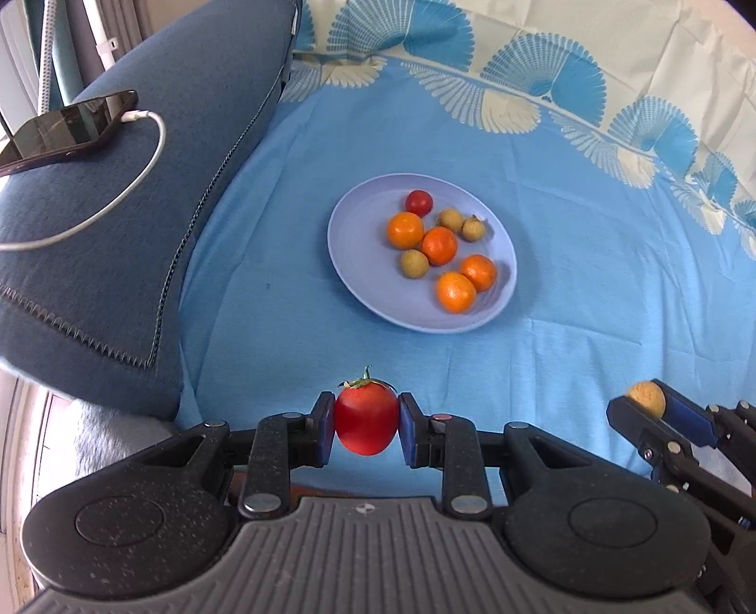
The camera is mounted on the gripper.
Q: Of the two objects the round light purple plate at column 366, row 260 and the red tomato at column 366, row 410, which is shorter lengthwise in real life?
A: The red tomato.
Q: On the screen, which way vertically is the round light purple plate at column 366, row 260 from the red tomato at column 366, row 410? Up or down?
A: Up.
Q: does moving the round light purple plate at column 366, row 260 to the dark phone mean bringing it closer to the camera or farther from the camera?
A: Closer.
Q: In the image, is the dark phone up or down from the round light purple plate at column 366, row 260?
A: Up.
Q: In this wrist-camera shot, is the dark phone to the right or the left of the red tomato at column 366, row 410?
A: Left.
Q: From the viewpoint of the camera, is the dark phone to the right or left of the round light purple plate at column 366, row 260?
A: Left.
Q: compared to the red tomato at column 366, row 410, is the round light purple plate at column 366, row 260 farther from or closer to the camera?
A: Farther.
